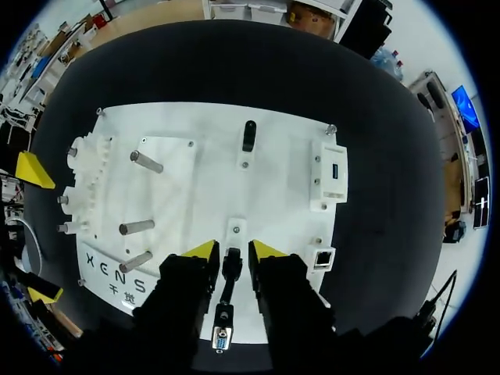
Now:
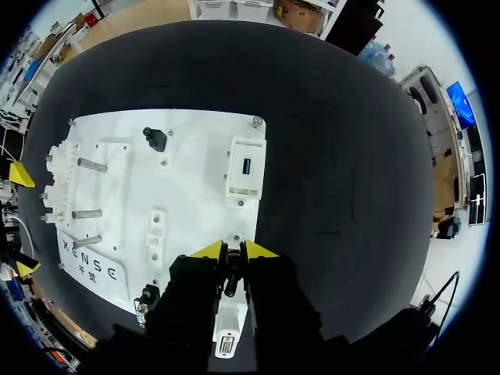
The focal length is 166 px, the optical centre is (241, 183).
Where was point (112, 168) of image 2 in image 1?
[170, 168]
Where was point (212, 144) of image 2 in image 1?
[293, 147]
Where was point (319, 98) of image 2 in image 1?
[366, 110]
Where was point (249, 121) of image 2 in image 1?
[321, 127]
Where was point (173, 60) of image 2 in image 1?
[228, 56]
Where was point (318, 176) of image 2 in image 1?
[371, 180]
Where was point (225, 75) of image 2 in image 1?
[288, 79]
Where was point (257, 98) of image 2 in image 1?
[321, 106]
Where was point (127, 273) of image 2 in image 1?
hidden
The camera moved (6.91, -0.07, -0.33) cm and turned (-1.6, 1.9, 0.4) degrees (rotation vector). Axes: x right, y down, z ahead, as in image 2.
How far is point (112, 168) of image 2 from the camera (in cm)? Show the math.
In image 1: (170, 168)
Lens distortion: too large to triangulate
Estimated depth ≈ 13.7 cm
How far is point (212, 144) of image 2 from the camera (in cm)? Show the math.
In image 1: (293, 147)
Lens distortion: small
With the camera's turn undone = (293, 147) rotated by (1.6, -1.9, -0.4) degrees = (287, 142)
Disparity in x = 287 - 212 = 75 px
Pixels from centre = 287 - 241 = 46 px
Depth = (focal length × move right - pixels from centre × move ahead) / disparity = (166 × 6.91 - 46 × (-0.33)) / 75 = (1147.06 - (-15.18)) / 75 = 1162.24 / 75 = 15.5 cm
